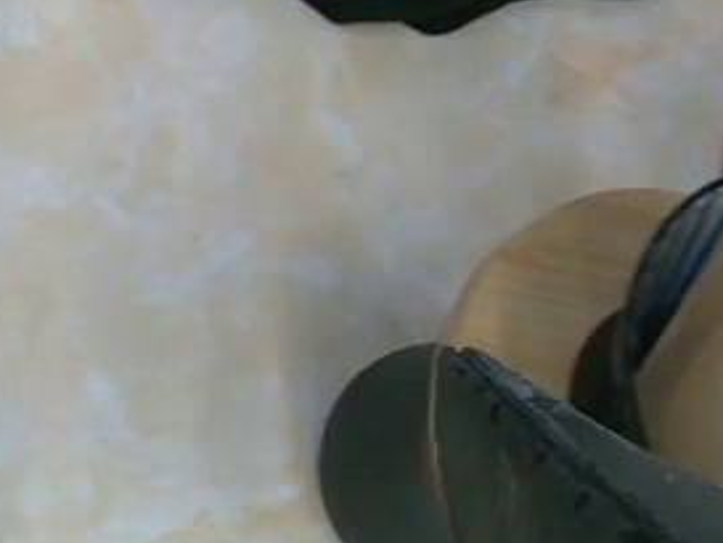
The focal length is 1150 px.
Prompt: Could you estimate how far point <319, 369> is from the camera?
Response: 42.0 centimeters

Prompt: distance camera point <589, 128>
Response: 48.7 centimeters

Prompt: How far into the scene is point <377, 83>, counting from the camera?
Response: 45.9 centimeters

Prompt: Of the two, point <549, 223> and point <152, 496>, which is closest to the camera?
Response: Point <549, 223>

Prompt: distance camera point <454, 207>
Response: 45.6 centimeters

